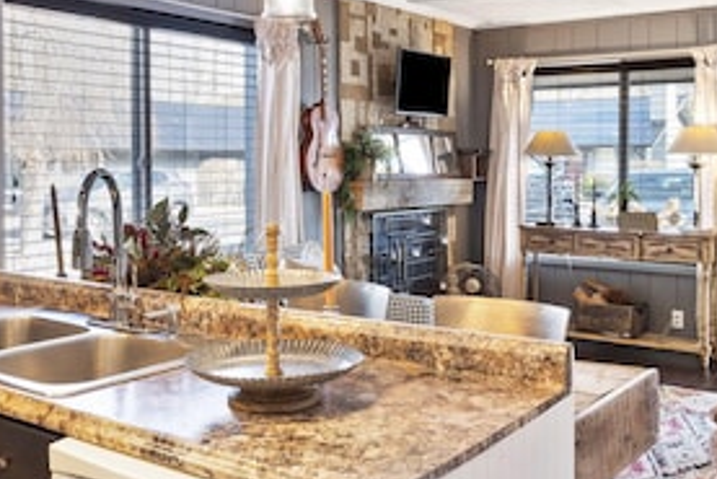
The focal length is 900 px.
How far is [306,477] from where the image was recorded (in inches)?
50.4

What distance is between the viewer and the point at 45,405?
5.32 feet

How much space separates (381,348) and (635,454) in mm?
731

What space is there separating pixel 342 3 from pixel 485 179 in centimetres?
205

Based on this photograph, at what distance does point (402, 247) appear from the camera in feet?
20.4

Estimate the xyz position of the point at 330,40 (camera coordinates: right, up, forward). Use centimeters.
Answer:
(-18, 124, 555)

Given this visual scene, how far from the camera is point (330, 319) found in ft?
7.01

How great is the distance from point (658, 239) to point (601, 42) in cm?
158

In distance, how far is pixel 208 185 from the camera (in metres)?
4.73

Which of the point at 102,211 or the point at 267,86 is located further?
the point at 267,86

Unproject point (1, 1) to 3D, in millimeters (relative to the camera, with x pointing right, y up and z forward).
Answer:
(-1471, 980, 3620)

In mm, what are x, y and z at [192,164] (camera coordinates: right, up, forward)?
(-864, 392, 4625)

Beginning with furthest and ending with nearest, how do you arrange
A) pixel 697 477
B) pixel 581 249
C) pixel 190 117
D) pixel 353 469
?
pixel 581 249 > pixel 190 117 > pixel 697 477 > pixel 353 469

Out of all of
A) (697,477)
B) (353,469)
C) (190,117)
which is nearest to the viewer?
(353,469)

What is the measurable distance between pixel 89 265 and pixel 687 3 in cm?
495

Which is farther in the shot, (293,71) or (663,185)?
(663,185)

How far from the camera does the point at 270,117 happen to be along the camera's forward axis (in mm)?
4938

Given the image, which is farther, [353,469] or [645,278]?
[645,278]

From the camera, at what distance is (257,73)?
5013 mm

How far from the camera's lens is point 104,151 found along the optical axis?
4.13 metres

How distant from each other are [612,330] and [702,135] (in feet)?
4.85

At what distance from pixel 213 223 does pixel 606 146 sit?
134 inches

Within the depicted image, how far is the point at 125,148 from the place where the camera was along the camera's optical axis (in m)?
4.24
